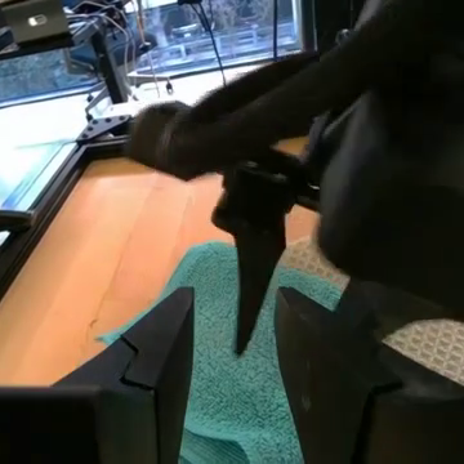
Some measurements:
Project the fingertip-to-teal towel at pixel [240, 431] vector onto the approach axis: how long is it? No need to be exact.
Answer: ~3 inches
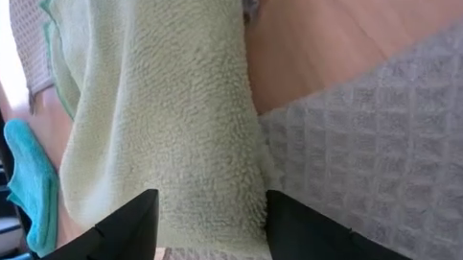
Project the fingertip-to-teal towel at pixel [34, 183] vector onto the approach axis: how long is it? No need to be exact.
Answer: ~11 inches
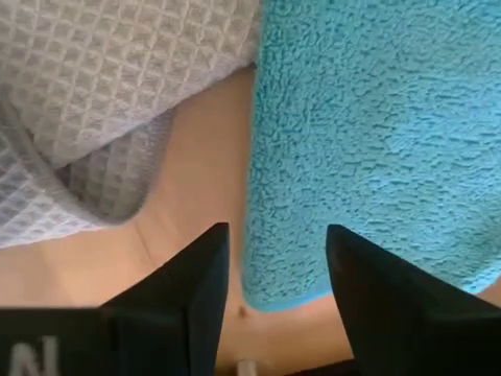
Project the fingertip-to-teal towel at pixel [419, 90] vector onto the approach axis: how long is it? No need to be exact.
Answer: ~2 inches
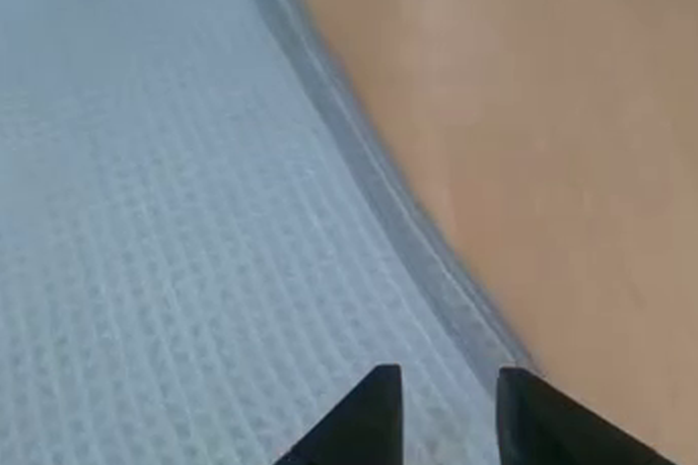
Project the fingertip-to-light grey towel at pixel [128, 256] vector onto the approach axis: how long is it? No need to be exact.
Answer: ~5 inches
